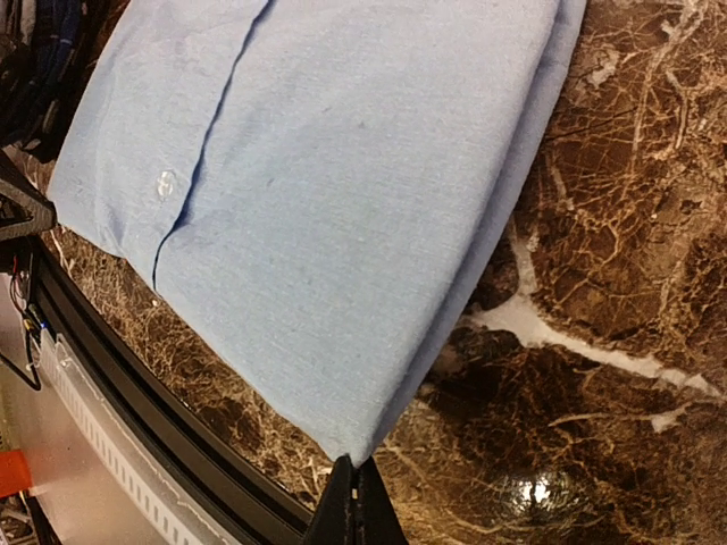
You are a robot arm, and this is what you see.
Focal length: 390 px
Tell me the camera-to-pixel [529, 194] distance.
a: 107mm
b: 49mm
a: 107mm
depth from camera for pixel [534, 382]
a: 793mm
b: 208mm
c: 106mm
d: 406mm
c: 106mm
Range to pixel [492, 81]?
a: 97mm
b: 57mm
a: 97mm
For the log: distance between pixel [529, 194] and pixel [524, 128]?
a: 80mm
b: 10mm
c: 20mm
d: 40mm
c: 20mm
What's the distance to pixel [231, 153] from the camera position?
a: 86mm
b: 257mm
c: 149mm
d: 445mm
c: 149mm
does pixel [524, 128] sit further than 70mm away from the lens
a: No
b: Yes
b: Yes
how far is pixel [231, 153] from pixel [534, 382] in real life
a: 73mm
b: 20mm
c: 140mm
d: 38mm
c: 140mm
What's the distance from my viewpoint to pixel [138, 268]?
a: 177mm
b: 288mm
a: 177mm
